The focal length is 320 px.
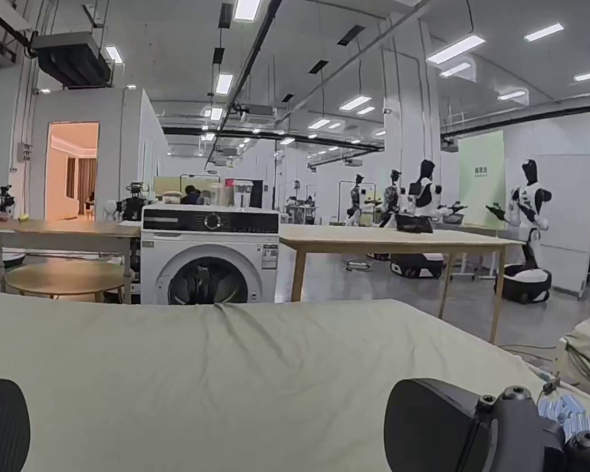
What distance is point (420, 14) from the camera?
4.395 metres

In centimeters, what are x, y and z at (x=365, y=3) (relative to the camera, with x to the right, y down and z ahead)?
(182.8, -479.6, 559.1)

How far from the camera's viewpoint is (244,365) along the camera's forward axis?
1.873 ft

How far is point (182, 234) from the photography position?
1214 millimetres

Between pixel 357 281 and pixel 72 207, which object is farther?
pixel 72 207

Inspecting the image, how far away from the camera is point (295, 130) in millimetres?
9028

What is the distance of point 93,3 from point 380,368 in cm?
765.9

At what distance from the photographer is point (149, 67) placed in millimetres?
7637

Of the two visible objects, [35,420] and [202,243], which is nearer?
[35,420]

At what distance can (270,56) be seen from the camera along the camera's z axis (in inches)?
327.39

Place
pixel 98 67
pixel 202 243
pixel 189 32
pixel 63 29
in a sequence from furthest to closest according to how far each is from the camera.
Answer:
pixel 189 32, pixel 63 29, pixel 98 67, pixel 202 243

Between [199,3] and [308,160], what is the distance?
477.4 centimetres

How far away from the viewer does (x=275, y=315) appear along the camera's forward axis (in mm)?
864

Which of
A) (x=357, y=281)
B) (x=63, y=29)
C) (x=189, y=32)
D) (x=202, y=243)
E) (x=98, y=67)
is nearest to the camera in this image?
(x=202, y=243)

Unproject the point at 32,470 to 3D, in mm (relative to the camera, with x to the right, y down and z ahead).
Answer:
(-266, 275, 203)

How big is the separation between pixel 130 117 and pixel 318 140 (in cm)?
487.2

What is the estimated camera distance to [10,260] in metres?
2.620

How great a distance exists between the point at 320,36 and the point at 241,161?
394.0 centimetres

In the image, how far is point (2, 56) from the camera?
3.157 m

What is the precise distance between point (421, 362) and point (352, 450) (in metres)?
0.330

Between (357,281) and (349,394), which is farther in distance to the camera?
(357,281)

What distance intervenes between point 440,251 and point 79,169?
705.8 cm

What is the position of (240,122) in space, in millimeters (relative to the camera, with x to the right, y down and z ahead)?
(-1414, -3134, 8349)
